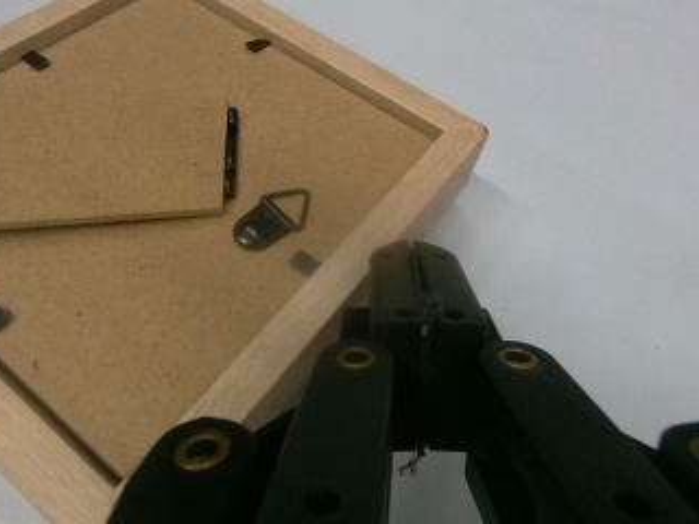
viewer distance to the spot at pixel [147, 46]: 13.3 cm
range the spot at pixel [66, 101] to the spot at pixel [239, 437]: 10.2 cm
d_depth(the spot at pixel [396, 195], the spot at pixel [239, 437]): 5.1 cm
